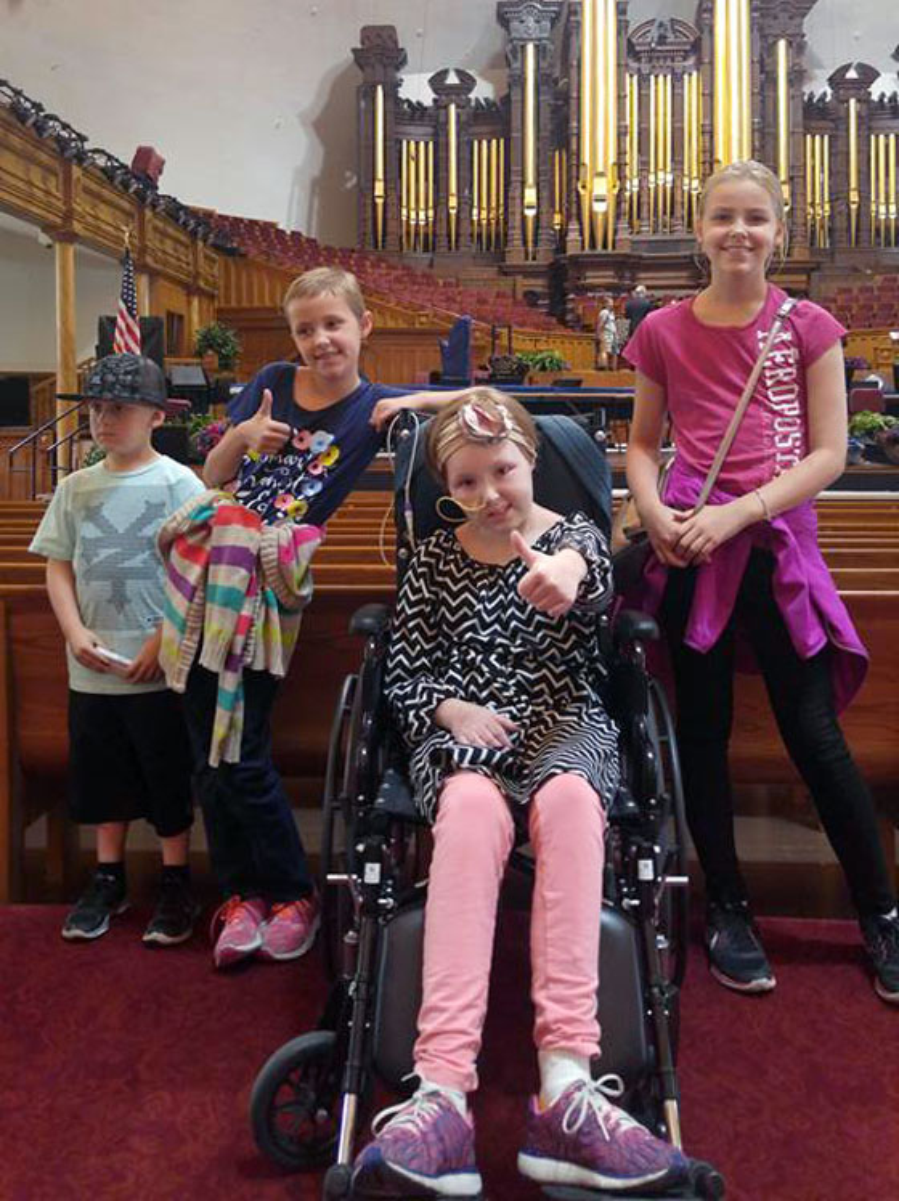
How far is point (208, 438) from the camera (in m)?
5.69
